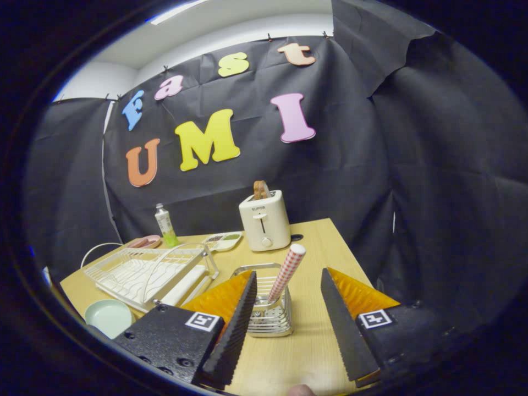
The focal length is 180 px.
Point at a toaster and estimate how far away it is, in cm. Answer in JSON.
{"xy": [265, 221], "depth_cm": 46.6}
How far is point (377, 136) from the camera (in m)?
0.713
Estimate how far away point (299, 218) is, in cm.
78.9
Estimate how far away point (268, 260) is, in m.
0.423
